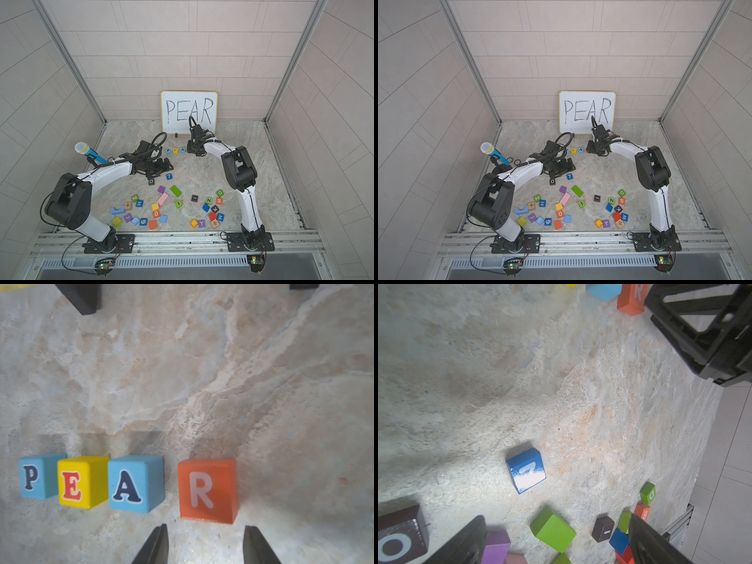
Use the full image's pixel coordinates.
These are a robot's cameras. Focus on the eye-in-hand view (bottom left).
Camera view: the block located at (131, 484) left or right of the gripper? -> left
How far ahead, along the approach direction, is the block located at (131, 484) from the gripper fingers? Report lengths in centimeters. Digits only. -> 3
